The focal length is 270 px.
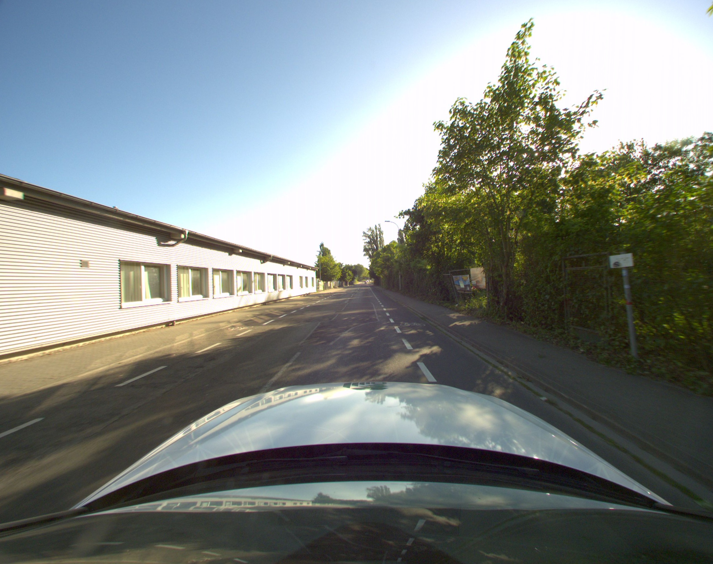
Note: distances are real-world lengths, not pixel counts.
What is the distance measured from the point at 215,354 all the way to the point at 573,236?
850 cm

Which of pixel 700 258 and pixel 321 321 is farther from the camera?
pixel 321 321

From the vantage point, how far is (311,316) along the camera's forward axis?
486 inches

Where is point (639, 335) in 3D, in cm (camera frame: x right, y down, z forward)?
(546, 106, 523)

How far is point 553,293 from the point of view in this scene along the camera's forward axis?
6.54m

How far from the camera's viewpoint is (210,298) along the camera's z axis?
13.0 metres

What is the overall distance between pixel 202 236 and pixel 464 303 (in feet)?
43.2

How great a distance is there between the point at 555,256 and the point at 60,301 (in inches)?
474

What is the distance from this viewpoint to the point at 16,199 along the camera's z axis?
5.55 meters

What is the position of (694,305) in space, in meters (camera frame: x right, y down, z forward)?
(4.55, 0.34, 3.65)

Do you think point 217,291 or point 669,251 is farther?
point 217,291

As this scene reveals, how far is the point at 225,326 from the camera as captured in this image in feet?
34.9

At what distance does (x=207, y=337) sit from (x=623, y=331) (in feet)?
35.5

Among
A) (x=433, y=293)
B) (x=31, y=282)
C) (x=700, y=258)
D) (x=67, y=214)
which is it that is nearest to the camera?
(x=700, y=258)

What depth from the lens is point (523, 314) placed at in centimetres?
784

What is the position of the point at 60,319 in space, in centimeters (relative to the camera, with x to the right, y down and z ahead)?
(-747, 96, 661)

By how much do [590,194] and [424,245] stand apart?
424 inches

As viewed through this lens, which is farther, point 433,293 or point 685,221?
point 433,293

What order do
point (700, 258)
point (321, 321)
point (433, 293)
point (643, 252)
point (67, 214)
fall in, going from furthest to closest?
point (433, 293) → point (321, 321) → point (67, 214) → point (643, 252) → point (700, 258)

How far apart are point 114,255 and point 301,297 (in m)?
22.8

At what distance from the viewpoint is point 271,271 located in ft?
70.2

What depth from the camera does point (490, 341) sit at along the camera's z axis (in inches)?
255

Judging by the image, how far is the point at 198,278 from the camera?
12.8m
